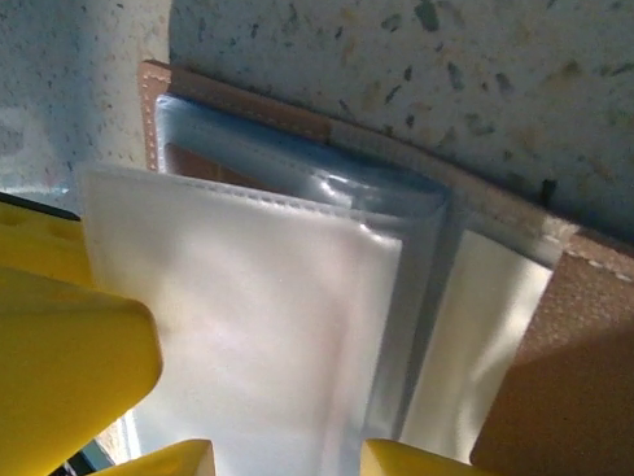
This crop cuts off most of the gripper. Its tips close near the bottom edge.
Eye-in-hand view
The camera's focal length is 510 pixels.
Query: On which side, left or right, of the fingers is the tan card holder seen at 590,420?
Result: right
